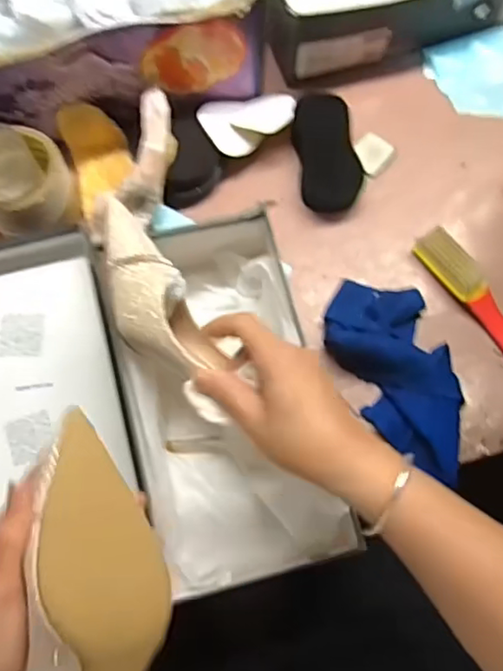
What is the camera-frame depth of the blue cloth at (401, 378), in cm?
55.7
